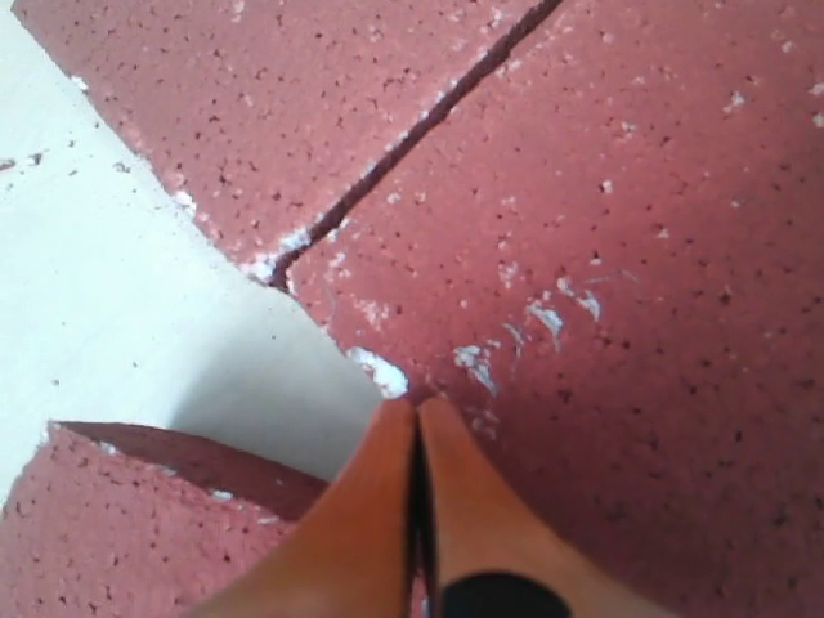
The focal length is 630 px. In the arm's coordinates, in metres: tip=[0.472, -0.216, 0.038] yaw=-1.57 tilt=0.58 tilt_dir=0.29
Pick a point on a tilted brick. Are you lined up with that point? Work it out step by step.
Tilted brick: at (102, 541)
Going straight down, the gripper lands at: (424, 447)
Gap right in the image ≈ -0.072 m
Gap up in the image ≈ -0.021 m
Image right, in the arm's axes = (cos(yaw), sin(yaw)) = (cos(-1.57), sin(-1.57)) = (0.001, -1.000)
Image up, in the arm's axes = (-sin(yaw), cos(yaw)) = (1.000, 0.001)
Move = gap right × image right + gap up × image up = -0.072 × (0.001, -1.000) + (-0.021) × (1.000, 0.001) = (-0.021, 0.072) m
Target = tip + move = (0.472, -0.216) + (-0.021, 0.072) = (0.451, -0.144) m
Distance to move = √((-0.021)² + 0.072²) = 0.075 m
Lined up (within 0.02 m)? 0.075 ≥ 0.02, so no
